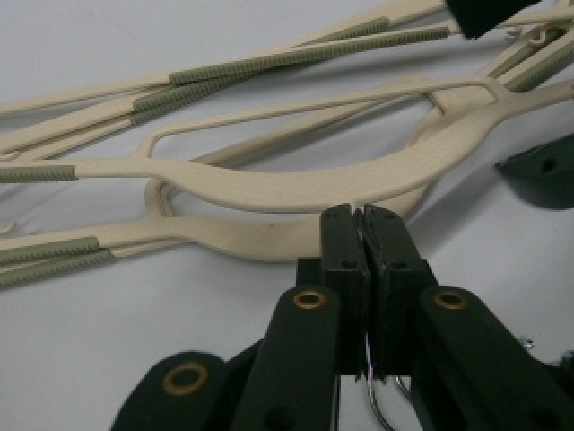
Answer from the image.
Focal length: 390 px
How far would I have to move to get from the surface at (13, 180) to the surface at (388, 110) in a straight line (mm)? Number only. -> 176
Camera-wise, the surface at (388, 110) or the surface at (221, 307), which is closer? -> surface at (221, 307)
Let me know the depth of the surface at (531, 401). Use mm. Number only. -> 48
Let me know the depth of the surface at (51, 259). Use mm. Number only. -> 183
How much distance separates the camera from the surface at (103, 194) (mm)? Number only. -> 200
Judging from the image, how far is the surface at (567, 123) from the surface at (103, 194) (mm)? Number only. -> 234
